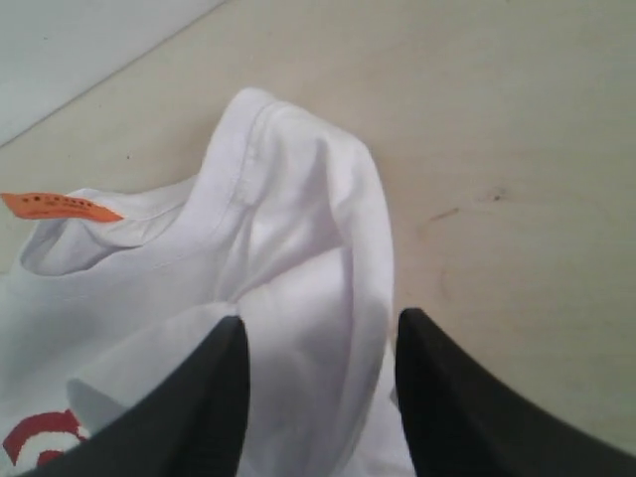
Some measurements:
camera to the bunched shoulder at <308, 229> distance pls
=> Depth: 16.6 centimeters.
Could you estimate how far the orange neck tag at <60, 207> is from the camera?
=> Maybe 21.3 centimeters.
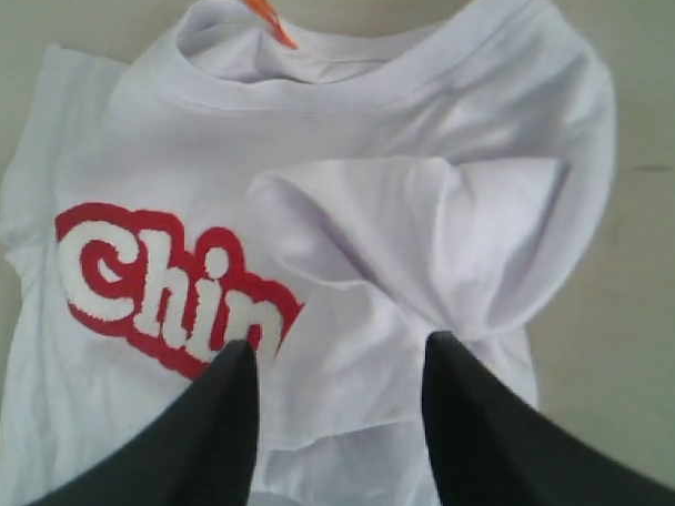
camera to the folded sleeve at <424, 232> distance pls
=> Depth: 17.4 centimeters.
Could you estimate how far the spot at pixel <616, 229> is from the camera?
=> Maybe 18.9 centimeters.
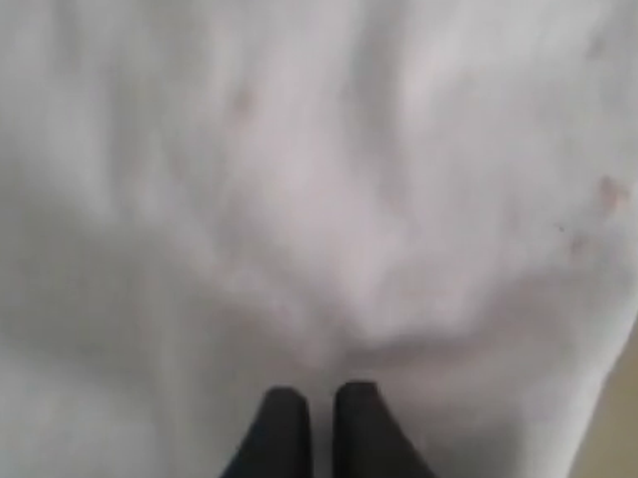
camera to the spot at pixel <79, 468> distance pls
=> Depth: 13.9 centimeters.
Could you estimate how far the spot at pixel <64, 279> is from the camera?
=> Maybe 13.3 centimeters.
